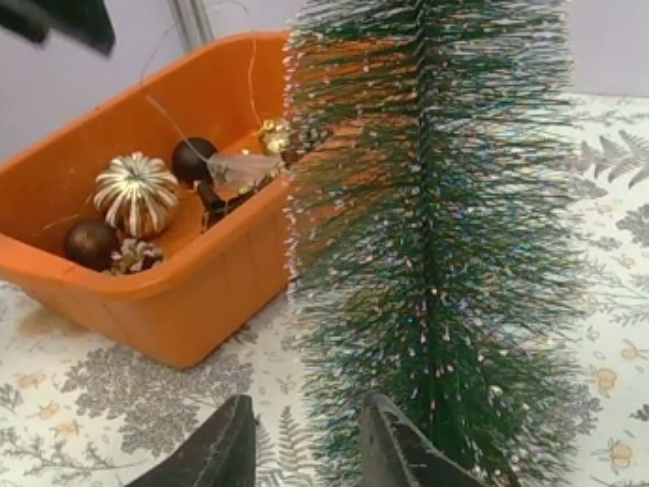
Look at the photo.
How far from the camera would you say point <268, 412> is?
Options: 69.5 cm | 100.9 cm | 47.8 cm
47.8 cm
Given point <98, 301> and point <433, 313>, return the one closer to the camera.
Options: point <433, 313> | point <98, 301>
point <433, 313>
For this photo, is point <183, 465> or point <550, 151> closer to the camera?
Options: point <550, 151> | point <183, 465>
point <183, 465>
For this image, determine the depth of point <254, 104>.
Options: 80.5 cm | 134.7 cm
80.5 cm
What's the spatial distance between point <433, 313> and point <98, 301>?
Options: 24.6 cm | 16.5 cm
24.6 cm
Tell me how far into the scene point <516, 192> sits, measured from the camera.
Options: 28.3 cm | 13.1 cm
28.3 cm
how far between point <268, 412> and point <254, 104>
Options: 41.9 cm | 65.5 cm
41.9 cm
